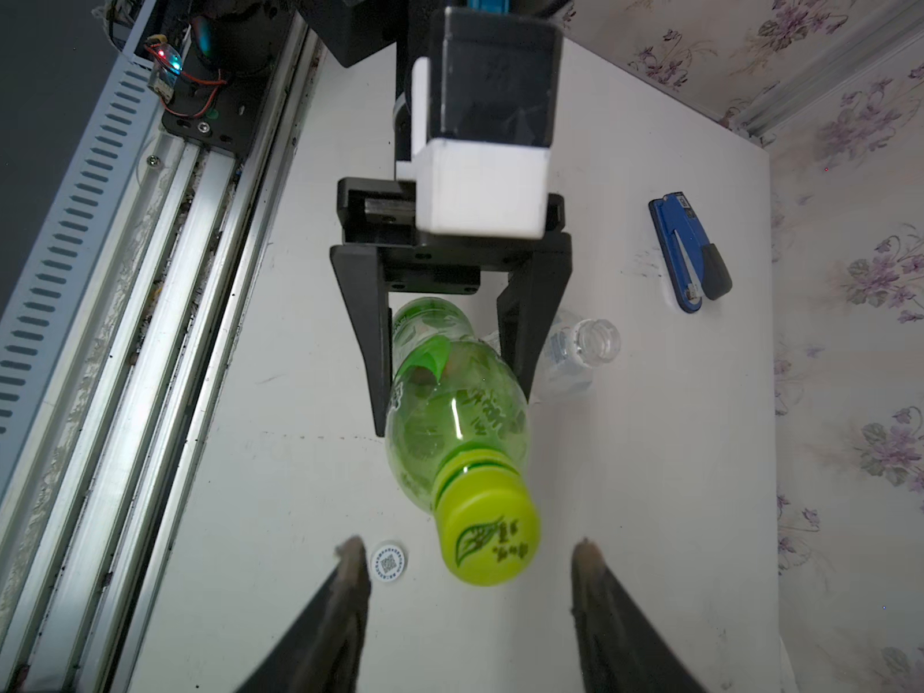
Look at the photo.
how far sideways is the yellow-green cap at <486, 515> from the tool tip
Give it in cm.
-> right 0.5 centimeters
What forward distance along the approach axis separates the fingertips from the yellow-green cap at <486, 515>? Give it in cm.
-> 0.8 centimeters
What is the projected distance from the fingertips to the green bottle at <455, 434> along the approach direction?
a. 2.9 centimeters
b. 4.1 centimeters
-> b.
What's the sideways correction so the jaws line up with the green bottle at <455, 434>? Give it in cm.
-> left 0.4 centimeters
